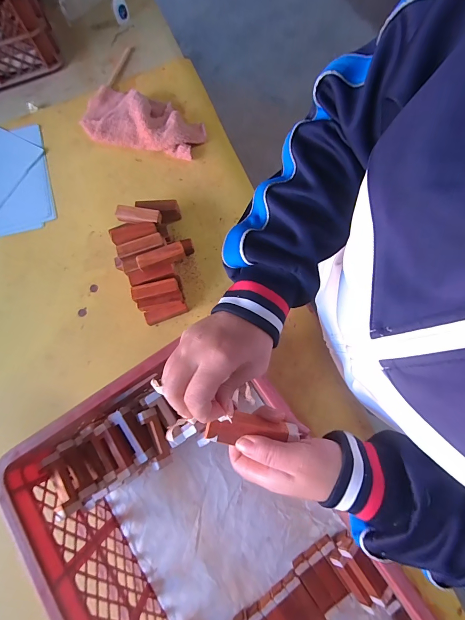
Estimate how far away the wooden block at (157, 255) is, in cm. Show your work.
Edges: (137, 266), (184, 248)
True size ≈ 8.3 cm
Apparent size = sqrt((184 - 137)^2 + (266 - 248)^2) = 50 px
Focal length ≈ 320 px
Distance = focal length * true size / apparent size = 320 * 8.3 / 50 = 53.1 cm
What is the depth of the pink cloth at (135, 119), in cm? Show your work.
Edges: (85, 110), (206, 136)
True size ≈ 25.6 cm
Apparent size = sqrt((206 - 85)^2 + (136 - 110)^2) = 124 px
Distance = focal length * true size / apparent size = 320 * 25.6 / 124 = 66.1 cm
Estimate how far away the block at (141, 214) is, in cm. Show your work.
Edges: (115, 213), (161, 217)
True size ≈ 8.3 cm
Apparent size = sqrt((161 - 115)^2 + (217 - 213)^2) = 46 px
Distance = focal length * true size / apparent size = 320 * 8.3 / 46 = 57.7 cm
